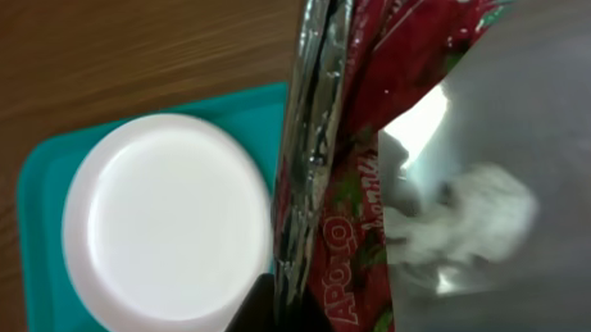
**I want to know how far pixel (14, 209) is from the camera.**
~39.1 cm.

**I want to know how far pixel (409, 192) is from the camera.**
~31.1 cm.

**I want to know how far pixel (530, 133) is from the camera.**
~29.7 cm.

